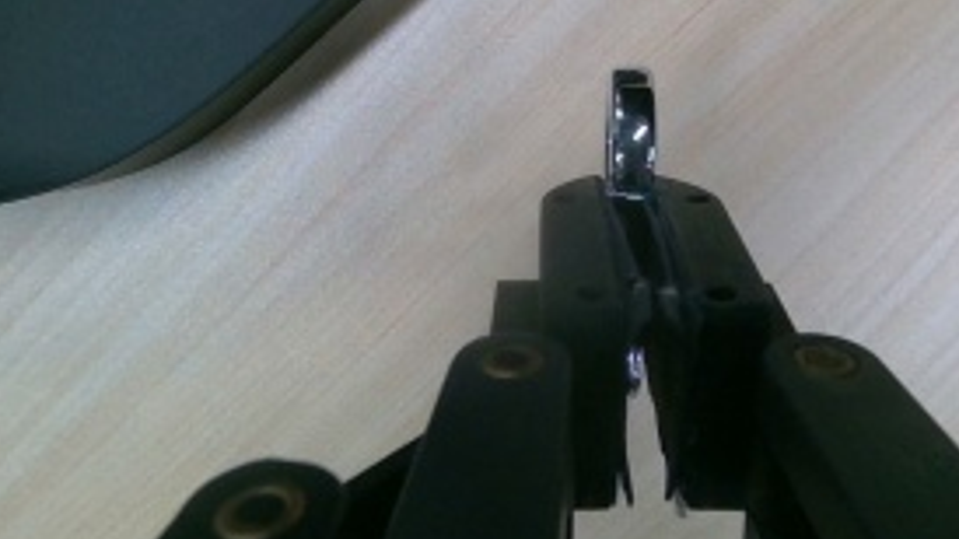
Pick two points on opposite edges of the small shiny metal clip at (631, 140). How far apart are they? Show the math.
Physical span ≈ 1.9 cm
Endpoints: (631, 71), (631, 197)
Span in pixels = 197 − 71 = 126 px
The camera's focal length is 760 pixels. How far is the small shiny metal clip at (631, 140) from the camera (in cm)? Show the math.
Depth = focal length × physical span ÷ span in pixels = 760 × 1.9 ÷ 126 = 11.5 cm
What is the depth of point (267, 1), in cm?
15.8
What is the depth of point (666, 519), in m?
0.183
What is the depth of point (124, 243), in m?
0.160
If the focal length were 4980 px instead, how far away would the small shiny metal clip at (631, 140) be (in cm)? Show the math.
Depth = focal length × physical span ÷ span in pixels = 4980 × 1.9 ÷ 126 = 75.1 cm
